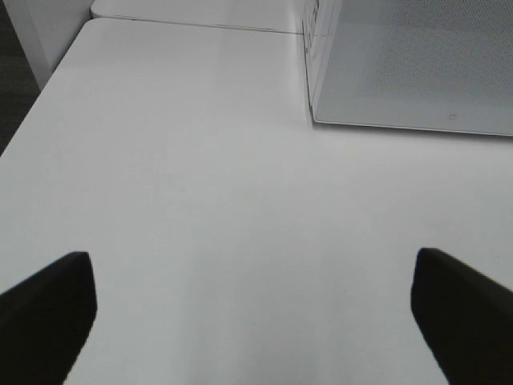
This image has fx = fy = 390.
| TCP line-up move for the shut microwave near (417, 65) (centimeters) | 18.8 to the right, 2.8 up |
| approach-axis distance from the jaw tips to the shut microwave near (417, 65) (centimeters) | 36.0 |
